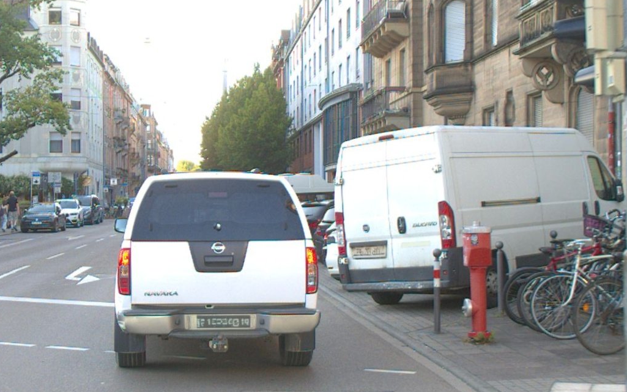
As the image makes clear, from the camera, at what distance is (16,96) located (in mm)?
68927

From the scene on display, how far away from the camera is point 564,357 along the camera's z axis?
9570 millimetres

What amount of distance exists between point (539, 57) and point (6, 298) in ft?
48.5

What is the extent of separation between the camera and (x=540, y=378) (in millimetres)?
8482

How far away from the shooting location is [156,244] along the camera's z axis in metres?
8.00

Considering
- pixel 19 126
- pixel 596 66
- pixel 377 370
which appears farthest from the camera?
pixel 19 126

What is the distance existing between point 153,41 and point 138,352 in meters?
42.8

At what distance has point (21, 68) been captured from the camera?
7144cm

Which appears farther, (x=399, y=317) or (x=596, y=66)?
(x=399, y=317)

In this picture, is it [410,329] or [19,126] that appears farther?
[19,126]

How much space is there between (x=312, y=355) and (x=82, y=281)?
1060 cm

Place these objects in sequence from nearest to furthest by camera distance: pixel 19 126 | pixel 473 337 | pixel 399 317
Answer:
pixel 473 337 < pixel 399 317 < pixel 19 126

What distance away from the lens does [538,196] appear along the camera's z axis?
48.5ft

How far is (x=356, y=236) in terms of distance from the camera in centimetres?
1447

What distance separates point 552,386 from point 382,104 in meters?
33.8

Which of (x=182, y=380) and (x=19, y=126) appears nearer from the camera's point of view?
(x=182, y=380)

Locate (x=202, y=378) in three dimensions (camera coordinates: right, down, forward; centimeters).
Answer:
(-94, 149, 835)

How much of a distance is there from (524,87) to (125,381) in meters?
21.5

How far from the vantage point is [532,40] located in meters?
24.1

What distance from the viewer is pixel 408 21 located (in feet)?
134

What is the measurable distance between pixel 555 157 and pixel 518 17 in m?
10.2

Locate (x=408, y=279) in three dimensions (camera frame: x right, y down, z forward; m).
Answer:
(1.30, 1.10, 13.85)

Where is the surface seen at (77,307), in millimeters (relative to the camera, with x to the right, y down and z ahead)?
(-3481, 1564, 14319)
